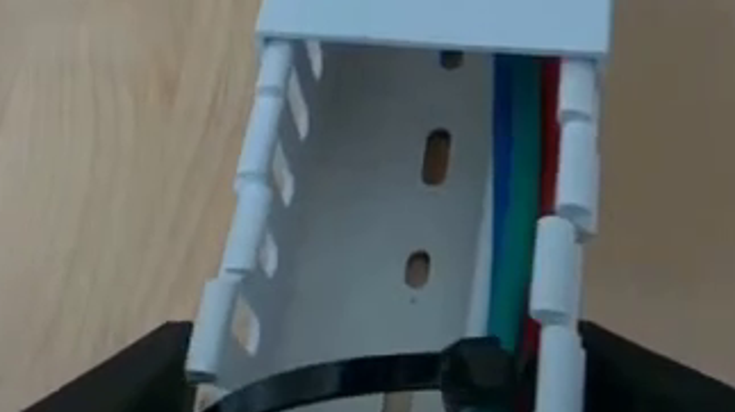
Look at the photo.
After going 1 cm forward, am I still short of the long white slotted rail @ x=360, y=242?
Yep
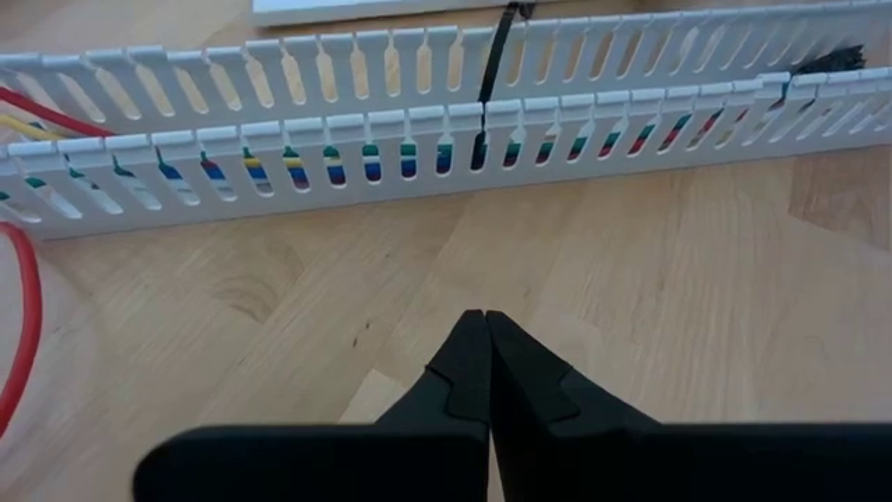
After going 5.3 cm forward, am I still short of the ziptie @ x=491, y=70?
Yep
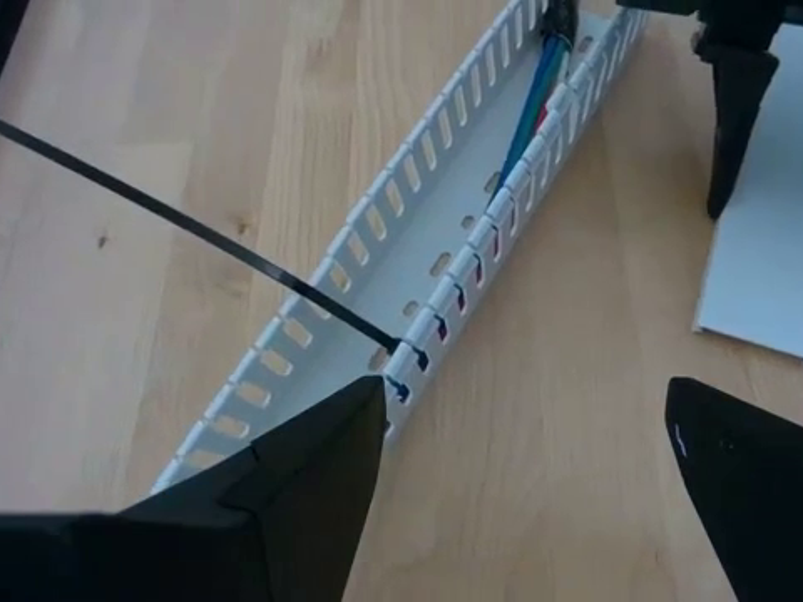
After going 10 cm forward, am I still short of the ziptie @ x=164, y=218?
Yep
